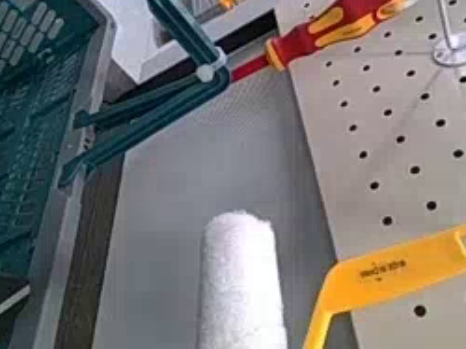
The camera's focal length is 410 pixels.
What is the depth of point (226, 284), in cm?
19.4
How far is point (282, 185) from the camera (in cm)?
37.0
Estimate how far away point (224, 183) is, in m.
0.413
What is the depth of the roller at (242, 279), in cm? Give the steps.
Real span ≈ 3.9 cm
Edges: (202, 279), (278, 279)
Apparent span = 278 - 202 = 76 px
Depth = focal length · real span / apparent span = 410 · 3.9 / 76 = 21.0 cm
